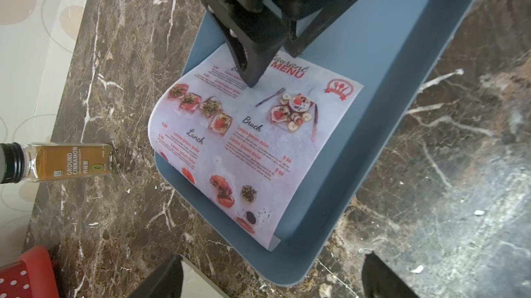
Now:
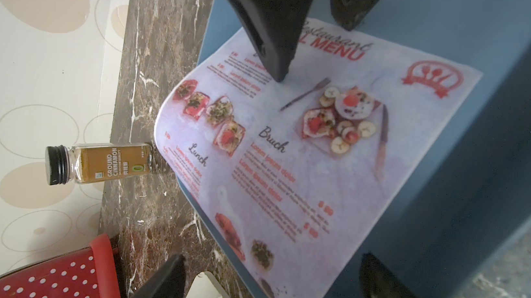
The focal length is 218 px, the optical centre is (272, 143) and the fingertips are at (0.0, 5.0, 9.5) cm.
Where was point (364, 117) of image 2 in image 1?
[305, 110]
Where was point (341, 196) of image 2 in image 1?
[295, 152]
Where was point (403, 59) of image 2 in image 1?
[325, 77]
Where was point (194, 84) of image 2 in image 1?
[185, 87]
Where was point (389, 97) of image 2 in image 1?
[317, 100]
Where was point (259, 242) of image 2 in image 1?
[246, 186]
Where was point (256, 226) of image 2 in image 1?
[244, 177]
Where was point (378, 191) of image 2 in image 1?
[313, 148]
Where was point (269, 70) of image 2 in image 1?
[245, 80]
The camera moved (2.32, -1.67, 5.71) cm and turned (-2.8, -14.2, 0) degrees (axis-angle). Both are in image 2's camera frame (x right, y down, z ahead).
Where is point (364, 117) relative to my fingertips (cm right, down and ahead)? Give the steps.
In image 1: (305, 110)
Lens distortion: small, but non-square pixels can throw off triangulation
Depth: about 9.6 cm
Right of the camera = (x - centre x) * depth / focal length = (364 - 272) * 9.6 / 218 = 4.1 cm
Down from the camera = (y - centre y) * depth / focal length = (117 - 143) * 9.6 / 218 = -1.1 cm
From the fingertips = (right, down, depth) - fingertips = (4.1, -1.1, 9.6) - (0.0, 5.0, 9.5) = (4.1, -6.1, 0.1) cm
Between the fingers? no
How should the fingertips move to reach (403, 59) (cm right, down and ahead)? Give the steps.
In image 1: (325, 77)
Lens distortion: small, but non-square pixels can throw off triangulation
Depth: about 10.4 cm
Right of the camera: about 6.3 cm
Down from the camera: about -3.8 cm
From the fingertips = (right, down, depth) - fingertips = (6.3, -3.8, 10.4) - (0.0, 5.0, 9.5) = (6.3, -8.8, 0.9) cm
Between the fingers? no
